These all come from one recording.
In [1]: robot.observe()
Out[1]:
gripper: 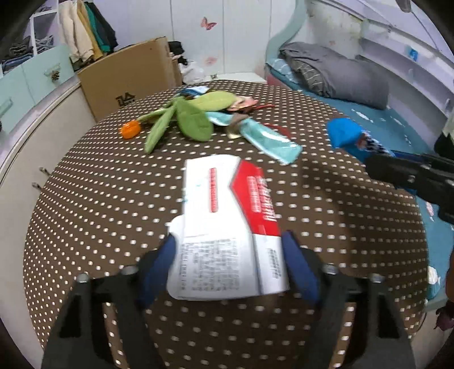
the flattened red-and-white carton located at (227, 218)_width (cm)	7.6
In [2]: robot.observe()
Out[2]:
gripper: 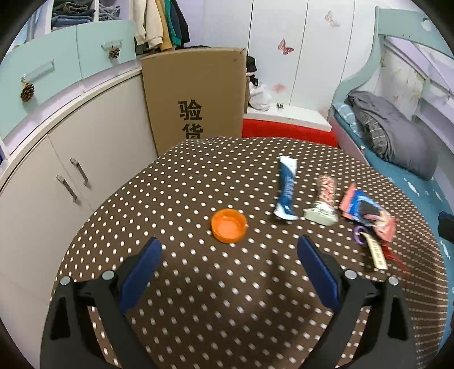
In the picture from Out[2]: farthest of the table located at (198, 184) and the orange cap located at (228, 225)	table
